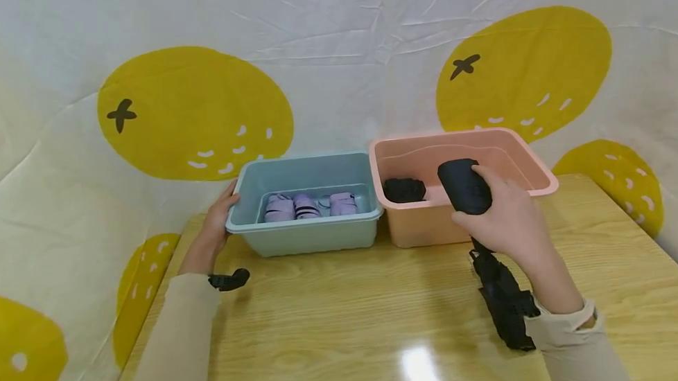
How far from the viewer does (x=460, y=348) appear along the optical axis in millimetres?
533

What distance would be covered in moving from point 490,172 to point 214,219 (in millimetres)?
459

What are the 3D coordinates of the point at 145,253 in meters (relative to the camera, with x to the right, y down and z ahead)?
(-0.364, 0.130, 0.651)

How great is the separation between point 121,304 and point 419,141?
0.639m

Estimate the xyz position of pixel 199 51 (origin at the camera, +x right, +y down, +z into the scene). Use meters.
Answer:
(-0.227, -0.252, 0.527)

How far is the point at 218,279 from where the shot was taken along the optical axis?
1.796 ft

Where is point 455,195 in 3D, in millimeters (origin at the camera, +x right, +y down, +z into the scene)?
(164, 8, 443)

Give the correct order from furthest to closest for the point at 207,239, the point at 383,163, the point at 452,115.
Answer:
the point at 383,163
the point at 452,115
the point at 207,239

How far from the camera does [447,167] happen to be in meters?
0.468

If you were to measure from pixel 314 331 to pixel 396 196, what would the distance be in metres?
0.373

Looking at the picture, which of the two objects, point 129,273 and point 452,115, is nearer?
point 129,273

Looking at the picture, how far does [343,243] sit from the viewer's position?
26.00 inches

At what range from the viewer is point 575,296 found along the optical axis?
13.14 inches

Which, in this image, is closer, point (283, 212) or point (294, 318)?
point (294, 318)

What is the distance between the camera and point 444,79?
1.952ft

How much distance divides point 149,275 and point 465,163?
0.620 metres

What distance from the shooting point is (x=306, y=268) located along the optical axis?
0.675 meters

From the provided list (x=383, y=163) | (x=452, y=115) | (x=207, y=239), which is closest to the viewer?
(x=207, y=239)

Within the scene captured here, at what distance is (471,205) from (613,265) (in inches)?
16.20

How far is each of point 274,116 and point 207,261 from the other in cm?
32.0

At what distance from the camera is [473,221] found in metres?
0.382

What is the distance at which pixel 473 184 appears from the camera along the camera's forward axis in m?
0.429
